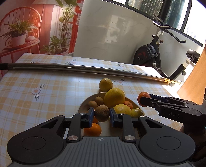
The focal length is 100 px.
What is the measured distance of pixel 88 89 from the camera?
32.3 cm

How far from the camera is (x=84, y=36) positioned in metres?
1.241

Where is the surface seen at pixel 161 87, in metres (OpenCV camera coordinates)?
(0.333, 0.002, 0.465)

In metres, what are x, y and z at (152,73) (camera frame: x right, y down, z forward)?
(0.351, -0.091, 0.583)

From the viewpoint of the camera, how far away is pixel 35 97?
23.9cm

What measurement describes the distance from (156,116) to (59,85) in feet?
1.180

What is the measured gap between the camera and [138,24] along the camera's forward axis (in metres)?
1.207

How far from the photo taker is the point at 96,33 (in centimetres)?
124.6

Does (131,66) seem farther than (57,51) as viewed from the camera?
No

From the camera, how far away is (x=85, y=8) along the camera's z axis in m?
0.957

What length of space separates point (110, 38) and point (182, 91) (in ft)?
4.049

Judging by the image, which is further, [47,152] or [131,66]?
[131,66]

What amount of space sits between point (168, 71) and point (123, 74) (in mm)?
1123

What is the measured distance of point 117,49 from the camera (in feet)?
4.912

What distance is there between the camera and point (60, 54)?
1.000m

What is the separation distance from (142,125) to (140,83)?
15.24 inches

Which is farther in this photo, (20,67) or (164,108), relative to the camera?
(20,67)
